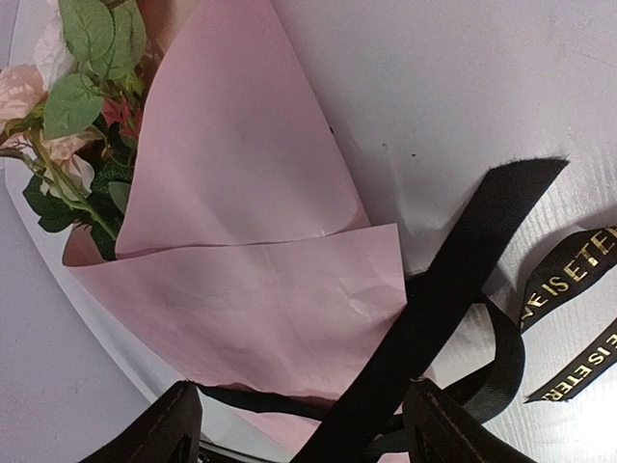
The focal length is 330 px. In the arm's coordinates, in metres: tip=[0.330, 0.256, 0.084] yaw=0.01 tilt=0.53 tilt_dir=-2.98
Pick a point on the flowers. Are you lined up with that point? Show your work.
Flowers: at (76, 106)
Spot straight below the gripper: (363, 310)
Offset right in the picture ≈ -0.162 m
Offset up in the picture ≈ 0.078 m
Picture right, in the arm's axes = (cos(yaw), sin(yaw)) = (cos(0.01), sin(0.01)) = (1.000, 0.010)
Picture up, in the arm's axes = (-sin(yaw), cos(yaw)) = (-0.010, 1.000)
Move = offset right · picture right + offset up · picture up = -0.162 · (1.000, 0.010) + 0.078 · (-0.010, 1.000) = (-0.163, 0.076) m
New position = tip + move = (0.330, 0.256) + (-0.163, 0.076) = (0.167, 0.332) m
Length of the move = √((-0.163)² + 0.076²) = 0.180 m
Lined up (within 0.02 m)? 0.180 ≥ 0.02, so no
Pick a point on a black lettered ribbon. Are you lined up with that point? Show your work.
Black lettered ribbon: at (434, 318)
Spot straight below the gripper: (363, 310)
Offset right in the picture ≈ 0.028 m
Offset up in the picture ≈ -0.005 m
Picture right, in the arm's axes = (cos(yaw), sin(yaw)) = (cos(0.01), sin(0.01)) = (1.000, 0.010)
Picture up, in the arm's axes = (-sin(yaw), cos(yaw)) = (-0.010, 1.000)
Move = offset right · picture right + offset up · picture up = 0.028 · (1.000, 0.010) + (-0.005) · (-0.010, 1.000) = (0.028, -0.005) m
New position = tip + move = (0.330, 0.256) + (0.028, -0.005) = (0.358, 0.251) m
Length of the move = √(0.028² + (-0.005)²) = 0.028 m
Lined up (within 0.02 m)? 0.028 ≥ 0.02, so no
